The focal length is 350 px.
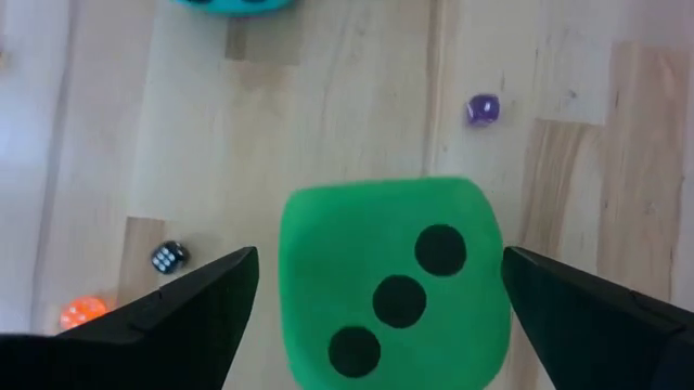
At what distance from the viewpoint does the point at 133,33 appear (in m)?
0.20

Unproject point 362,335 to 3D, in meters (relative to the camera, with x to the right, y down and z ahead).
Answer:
(0.004, 0.044, 0.112)

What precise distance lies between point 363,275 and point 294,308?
0.03 meters

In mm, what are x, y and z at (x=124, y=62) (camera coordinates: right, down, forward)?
(-131, -79, 201)

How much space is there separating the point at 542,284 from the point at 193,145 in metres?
0.18

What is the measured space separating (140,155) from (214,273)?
15.0 centimetres

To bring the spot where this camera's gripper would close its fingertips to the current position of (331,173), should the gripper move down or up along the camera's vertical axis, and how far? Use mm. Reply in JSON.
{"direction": "up", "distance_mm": 33}

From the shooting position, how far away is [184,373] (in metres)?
0.07

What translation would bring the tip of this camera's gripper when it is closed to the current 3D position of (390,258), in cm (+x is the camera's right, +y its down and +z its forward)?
(0.3, 0.0, 0.3)

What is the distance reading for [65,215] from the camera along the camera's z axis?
0.649 feet

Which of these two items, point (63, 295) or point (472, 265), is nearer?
point (472, 265)

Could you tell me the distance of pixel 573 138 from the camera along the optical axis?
0.634 ft

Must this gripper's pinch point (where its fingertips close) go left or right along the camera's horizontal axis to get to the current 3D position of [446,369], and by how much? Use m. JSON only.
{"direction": "right", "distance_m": 0.020}

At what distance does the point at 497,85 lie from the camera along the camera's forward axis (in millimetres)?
196

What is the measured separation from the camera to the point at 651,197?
19.1cm

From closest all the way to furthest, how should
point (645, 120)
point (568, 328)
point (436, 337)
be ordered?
1. point (568, 328)
2. point (436, 337)
3. point (645, 120)

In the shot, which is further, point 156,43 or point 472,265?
point 156,43

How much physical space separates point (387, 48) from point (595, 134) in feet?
0.41

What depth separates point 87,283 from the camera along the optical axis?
0.20 metres

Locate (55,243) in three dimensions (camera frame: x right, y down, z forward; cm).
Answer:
(-16.7, 2.6, 19.7)

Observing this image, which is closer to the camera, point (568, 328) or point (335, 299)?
point (568, 328)

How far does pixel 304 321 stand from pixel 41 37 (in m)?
0.23

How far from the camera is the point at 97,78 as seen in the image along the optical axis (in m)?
0.20

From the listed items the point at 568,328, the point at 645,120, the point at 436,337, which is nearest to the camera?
the point at 568,328

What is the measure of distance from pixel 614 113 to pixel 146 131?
0.26 meters

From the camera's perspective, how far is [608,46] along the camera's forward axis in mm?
195

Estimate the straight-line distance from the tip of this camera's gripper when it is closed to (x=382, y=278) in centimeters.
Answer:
0.7
